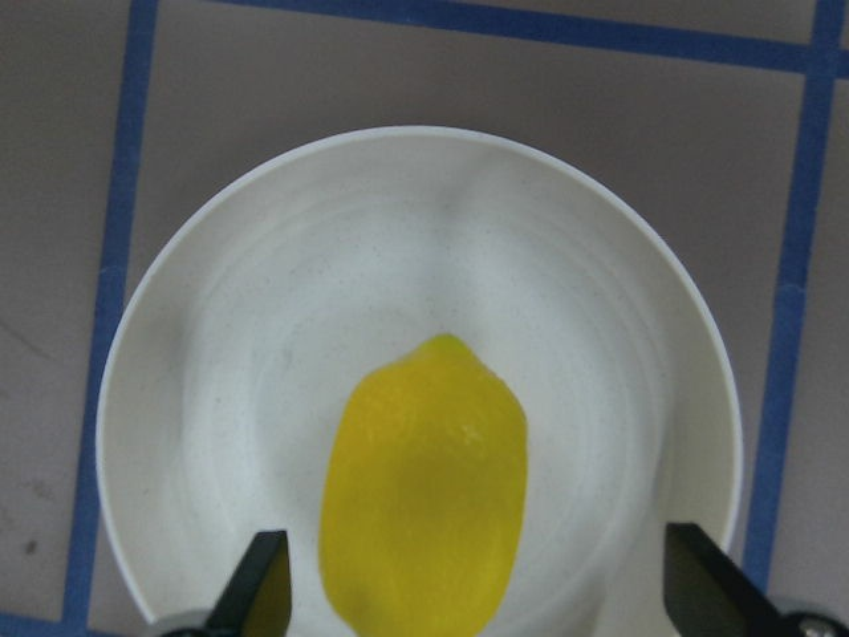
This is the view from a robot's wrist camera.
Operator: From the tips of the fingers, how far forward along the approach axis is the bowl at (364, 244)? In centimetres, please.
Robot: 5.7 cm.
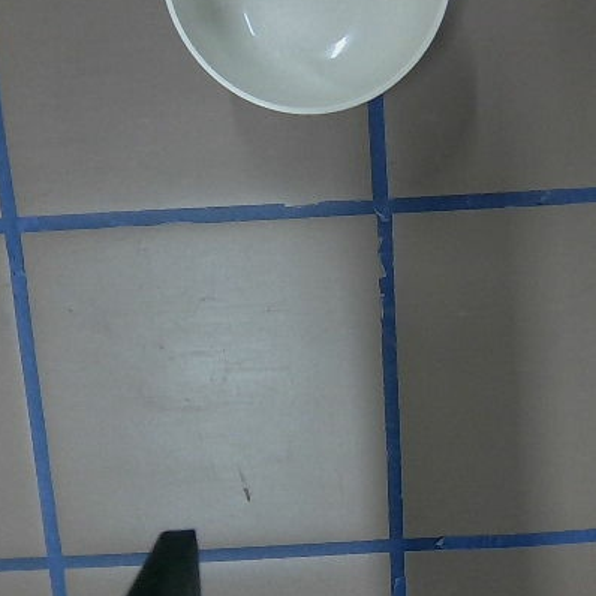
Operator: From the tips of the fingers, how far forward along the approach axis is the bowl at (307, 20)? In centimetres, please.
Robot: 28.8 cm.
